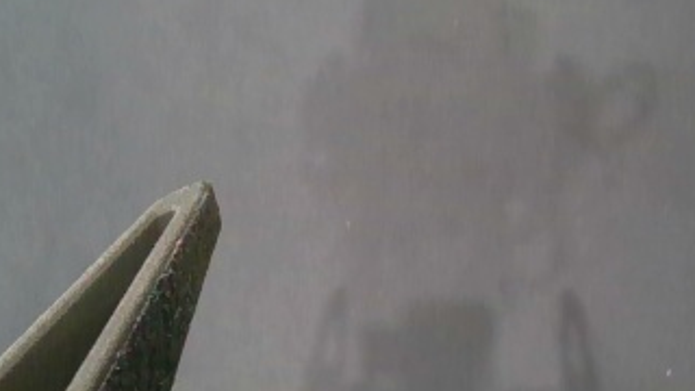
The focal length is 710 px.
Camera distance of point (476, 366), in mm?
319mm
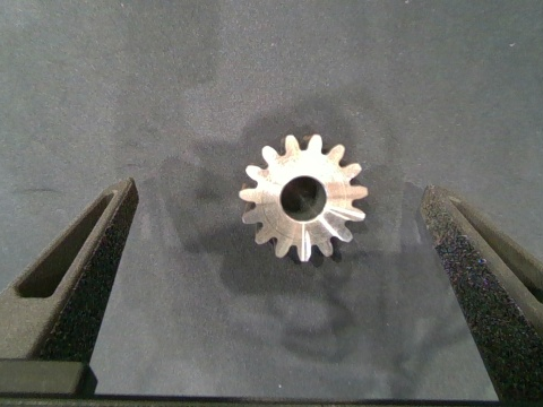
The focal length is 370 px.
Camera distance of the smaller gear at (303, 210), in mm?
134mm
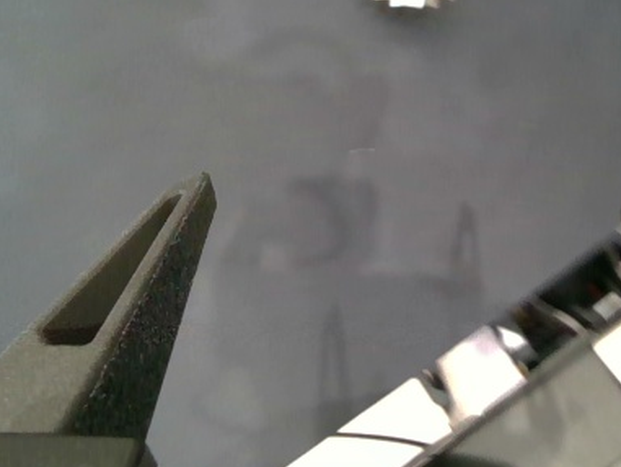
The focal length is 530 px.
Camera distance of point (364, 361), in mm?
273mm
